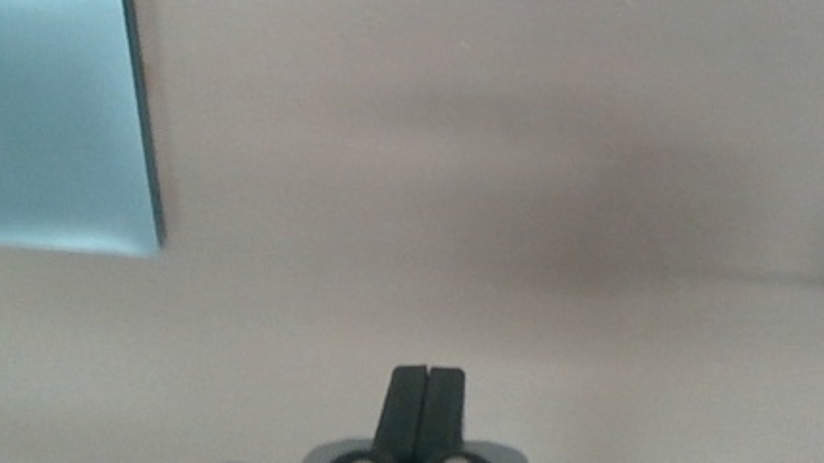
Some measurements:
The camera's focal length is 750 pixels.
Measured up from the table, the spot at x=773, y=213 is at 0.0 cm.
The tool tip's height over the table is 35.4 cm.
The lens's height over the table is 48.1 cm.
